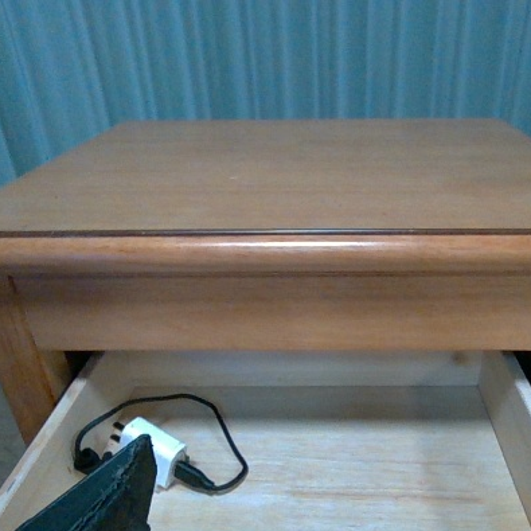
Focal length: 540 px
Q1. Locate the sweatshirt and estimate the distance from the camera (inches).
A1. I can't spot any sweatshirt.

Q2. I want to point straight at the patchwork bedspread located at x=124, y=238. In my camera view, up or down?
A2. I'd need a view that shows the patchwork bedspread, and this one doesn't.

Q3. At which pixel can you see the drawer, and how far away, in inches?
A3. x=334, y=504, 15.3 inches

